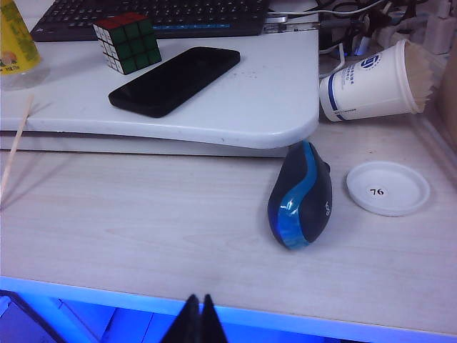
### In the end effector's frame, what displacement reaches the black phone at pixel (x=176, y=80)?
Left by 0.053 metres, up by 0.028 metres, forward by 0.291 metres.

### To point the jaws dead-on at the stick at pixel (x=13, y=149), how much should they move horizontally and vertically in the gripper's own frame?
Left by 0.236 metres, down by 0.044 metres.

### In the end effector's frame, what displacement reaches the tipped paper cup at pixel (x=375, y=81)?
Right by 0.143 metres, up by 0.036 metres, forward by 0.228 metres.

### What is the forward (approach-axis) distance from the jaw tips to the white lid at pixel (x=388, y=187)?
Approx. 0.174 metres.

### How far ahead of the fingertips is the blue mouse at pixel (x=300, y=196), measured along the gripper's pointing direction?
Approx. 0.115 metres.

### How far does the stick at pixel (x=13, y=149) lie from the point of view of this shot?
Approx. 0.367 metres.

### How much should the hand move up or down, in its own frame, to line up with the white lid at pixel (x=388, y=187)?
Down by 0.047 metres.

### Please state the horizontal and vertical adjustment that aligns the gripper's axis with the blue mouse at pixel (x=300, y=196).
Right by 0.057 metres, down by 0.023 metres.

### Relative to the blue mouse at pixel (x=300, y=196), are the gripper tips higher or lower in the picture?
Lower.

